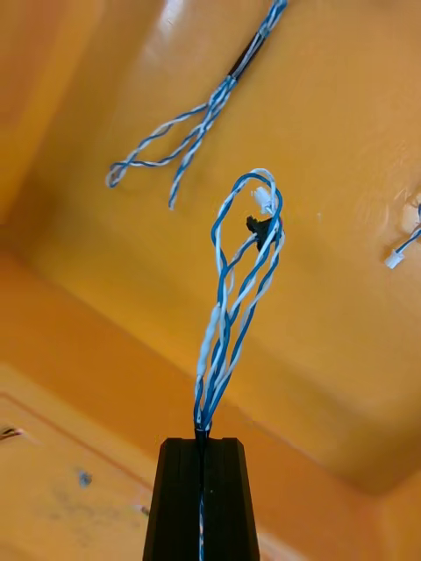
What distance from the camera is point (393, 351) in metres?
0.197

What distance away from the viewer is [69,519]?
29.3 centimetres

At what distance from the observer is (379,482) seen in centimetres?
23.3

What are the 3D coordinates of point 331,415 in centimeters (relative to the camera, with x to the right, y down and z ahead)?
(8.2, 8.6, 21.9)

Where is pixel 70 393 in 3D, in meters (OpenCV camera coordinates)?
(-0.064, 0.054, 0.166)

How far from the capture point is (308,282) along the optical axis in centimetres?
18.8

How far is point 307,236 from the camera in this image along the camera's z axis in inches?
7.05

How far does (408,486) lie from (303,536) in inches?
3.69

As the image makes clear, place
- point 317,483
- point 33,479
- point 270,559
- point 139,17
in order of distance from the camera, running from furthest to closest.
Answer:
point 33,479 → point 317,483 → point 270,559 → point 139,17

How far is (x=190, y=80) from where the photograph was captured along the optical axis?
160mm

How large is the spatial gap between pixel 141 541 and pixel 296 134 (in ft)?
1.088

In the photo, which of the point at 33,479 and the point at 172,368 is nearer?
the point at 172,368

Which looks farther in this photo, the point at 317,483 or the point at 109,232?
the point at 317,483

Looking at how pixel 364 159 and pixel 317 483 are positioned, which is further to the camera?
pixel 317 483

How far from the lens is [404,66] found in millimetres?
146

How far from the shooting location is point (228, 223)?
0.598 feet

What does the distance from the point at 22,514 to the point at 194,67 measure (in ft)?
1.207

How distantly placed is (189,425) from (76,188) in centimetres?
14.5

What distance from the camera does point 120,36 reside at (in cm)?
15.7

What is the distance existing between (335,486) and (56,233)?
0.239 meters

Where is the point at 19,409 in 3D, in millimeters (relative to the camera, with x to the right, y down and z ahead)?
(-88, 62, 165)

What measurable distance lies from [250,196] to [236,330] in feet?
0.255

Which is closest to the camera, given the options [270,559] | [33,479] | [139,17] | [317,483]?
[139,17]
